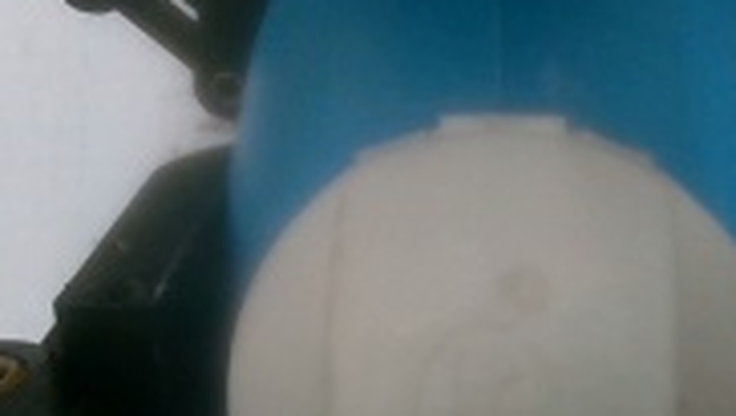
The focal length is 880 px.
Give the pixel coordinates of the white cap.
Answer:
(511, 405)

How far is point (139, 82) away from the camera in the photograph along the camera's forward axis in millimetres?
348

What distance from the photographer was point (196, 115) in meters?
0.343

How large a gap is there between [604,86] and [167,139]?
305 mm

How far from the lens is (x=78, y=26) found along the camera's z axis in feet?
1.160

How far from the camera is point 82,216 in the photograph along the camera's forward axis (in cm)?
35.2

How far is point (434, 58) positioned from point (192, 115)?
30.0 centimetres

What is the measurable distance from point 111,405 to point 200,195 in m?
0.023

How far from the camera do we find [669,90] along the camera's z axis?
0.212ft

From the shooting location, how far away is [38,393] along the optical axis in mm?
69

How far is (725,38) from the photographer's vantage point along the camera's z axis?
0.230 ft

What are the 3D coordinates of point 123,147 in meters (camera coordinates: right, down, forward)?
(-0.096, -0.024, 0.349)

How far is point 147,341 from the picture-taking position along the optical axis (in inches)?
2.86

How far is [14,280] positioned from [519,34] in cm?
34.0

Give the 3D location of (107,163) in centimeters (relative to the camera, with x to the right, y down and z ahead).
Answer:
(-10.3, -1.8, 35.0)
